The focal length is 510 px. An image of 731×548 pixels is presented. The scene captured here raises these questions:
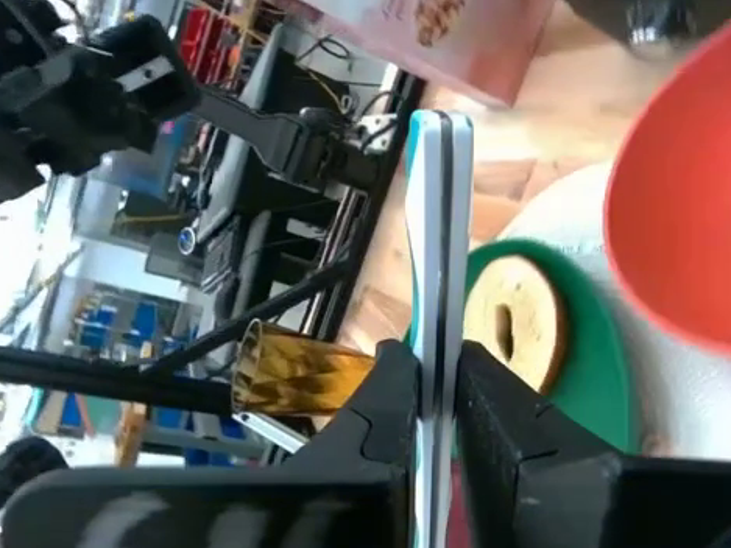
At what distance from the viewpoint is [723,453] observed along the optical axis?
243mm

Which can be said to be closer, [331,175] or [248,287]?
[331,175]

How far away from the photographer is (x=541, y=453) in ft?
0.203

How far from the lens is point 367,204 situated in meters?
0.746

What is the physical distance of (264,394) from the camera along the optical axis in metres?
0.498

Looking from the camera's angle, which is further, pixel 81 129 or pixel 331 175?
pixel 331 175

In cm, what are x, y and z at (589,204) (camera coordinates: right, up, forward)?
(16.5, 5.1, 36.9)

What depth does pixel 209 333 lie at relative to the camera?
70.8 cm

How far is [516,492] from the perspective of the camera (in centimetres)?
6.3

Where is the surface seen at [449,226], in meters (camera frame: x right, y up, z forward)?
(0.015, 0.008, 0.088)

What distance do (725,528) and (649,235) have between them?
253 mm

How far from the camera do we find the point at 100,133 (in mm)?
320

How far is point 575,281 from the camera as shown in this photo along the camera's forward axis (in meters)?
0.329

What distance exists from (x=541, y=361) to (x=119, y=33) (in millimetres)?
343

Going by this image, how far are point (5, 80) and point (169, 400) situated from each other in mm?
468

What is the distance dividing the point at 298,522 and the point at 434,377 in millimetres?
63

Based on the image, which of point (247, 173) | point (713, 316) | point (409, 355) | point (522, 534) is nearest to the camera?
point (522, 534)

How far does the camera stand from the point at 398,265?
66.8cm

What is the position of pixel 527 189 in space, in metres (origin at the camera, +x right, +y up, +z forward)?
(0.146, 0.077, 0.457)

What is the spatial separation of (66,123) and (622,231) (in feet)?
1.057

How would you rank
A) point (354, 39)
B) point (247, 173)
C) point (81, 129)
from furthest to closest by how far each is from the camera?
point (247, 173), point (354, 39), point (81, 129)

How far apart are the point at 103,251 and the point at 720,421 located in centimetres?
389.1

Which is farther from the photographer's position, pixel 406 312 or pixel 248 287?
pixel 248 287
